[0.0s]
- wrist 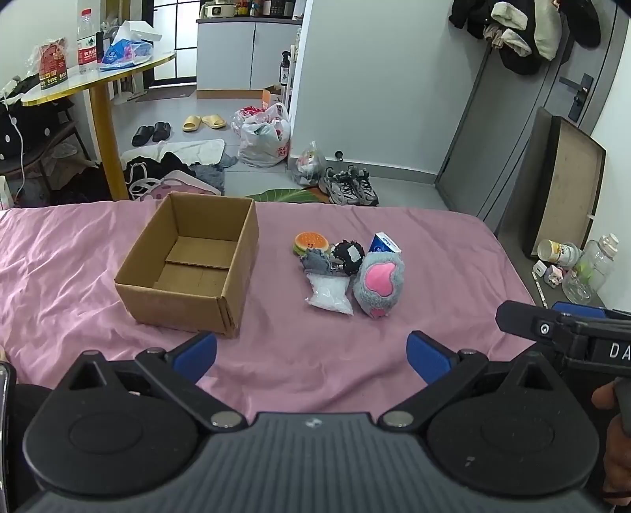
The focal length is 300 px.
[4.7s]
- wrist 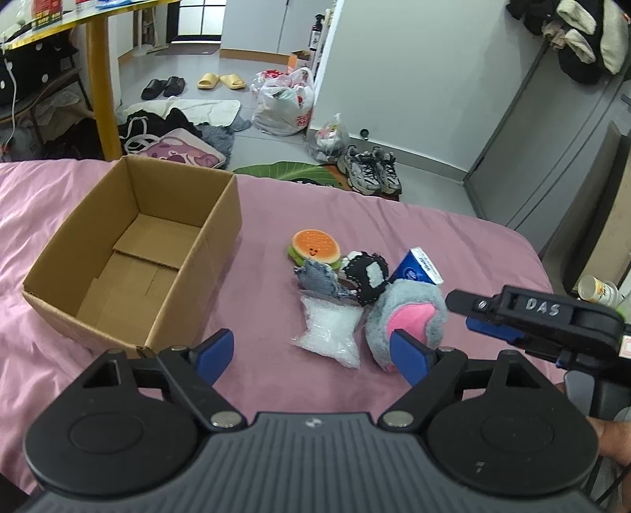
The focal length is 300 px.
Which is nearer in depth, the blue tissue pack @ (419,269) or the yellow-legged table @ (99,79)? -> blue tissue pack
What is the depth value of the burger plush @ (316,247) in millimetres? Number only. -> 335
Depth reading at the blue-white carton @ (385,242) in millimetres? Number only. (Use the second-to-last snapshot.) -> 457
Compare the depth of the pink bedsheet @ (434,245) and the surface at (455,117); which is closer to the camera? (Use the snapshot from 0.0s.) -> pink bedsheet @ (434,245)
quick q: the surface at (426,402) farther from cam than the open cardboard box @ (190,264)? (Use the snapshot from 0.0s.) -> no
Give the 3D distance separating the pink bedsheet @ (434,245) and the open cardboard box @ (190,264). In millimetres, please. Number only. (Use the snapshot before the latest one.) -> 460
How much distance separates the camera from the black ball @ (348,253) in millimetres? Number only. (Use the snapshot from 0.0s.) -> 461
